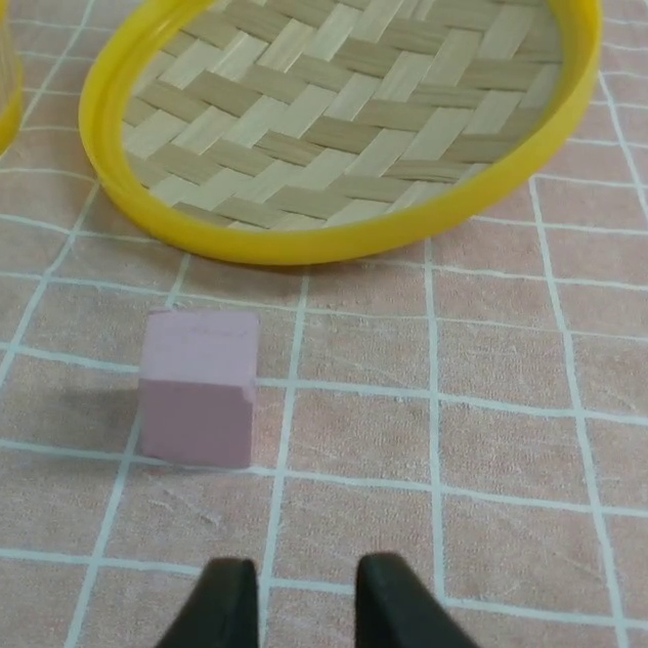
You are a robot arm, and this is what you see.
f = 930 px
What's the physical length of the small pink cube at (199, 349) in centimetres? Use a full sentence.
Answer: Taking its longest dimension, the small pink cube at (199, 349) measures about 4.8cm.
How wide does the small pink cube at (199, 349) measure in centimetres? Use a full sentence.
Answer: The span of the small pink cube at (199, 349) from edge to edge is 3.4cm.
